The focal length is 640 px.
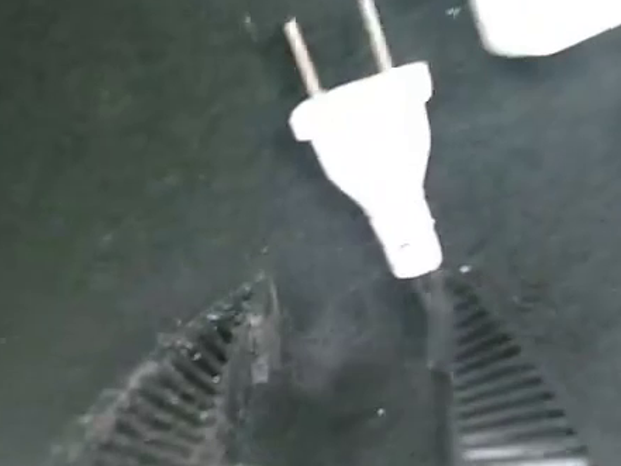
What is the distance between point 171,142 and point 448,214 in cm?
5.6

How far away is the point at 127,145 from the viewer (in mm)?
118

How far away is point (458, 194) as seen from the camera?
0.127 metres

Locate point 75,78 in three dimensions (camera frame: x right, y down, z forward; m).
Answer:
(-0.041, -0.027, 0.113)

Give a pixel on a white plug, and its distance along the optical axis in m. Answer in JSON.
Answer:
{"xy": [368, 140], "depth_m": 0.110}

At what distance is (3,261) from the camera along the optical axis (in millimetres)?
124

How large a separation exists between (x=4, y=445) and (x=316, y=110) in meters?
0.097

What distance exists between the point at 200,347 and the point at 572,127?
8.2cm

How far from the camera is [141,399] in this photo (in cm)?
9.6

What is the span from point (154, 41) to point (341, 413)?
0.284ft

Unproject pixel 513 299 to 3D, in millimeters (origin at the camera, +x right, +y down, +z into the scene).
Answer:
(44, 14, 137)

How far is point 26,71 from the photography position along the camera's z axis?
11.2cm

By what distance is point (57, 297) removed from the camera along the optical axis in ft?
0.418

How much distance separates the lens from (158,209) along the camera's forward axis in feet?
0.403

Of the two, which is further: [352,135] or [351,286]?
[351,286]

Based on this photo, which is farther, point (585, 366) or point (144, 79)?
point (585, 366)

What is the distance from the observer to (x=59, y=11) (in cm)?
10.9
